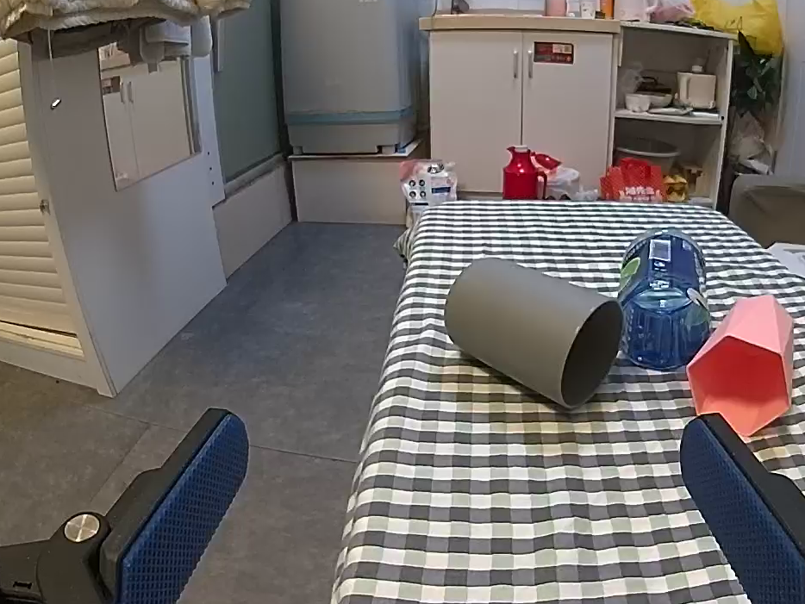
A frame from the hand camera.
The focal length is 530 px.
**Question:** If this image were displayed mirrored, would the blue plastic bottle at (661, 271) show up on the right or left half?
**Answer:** left

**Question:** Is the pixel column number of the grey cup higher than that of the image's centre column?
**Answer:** yes

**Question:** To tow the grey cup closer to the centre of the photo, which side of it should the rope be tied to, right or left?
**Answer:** left

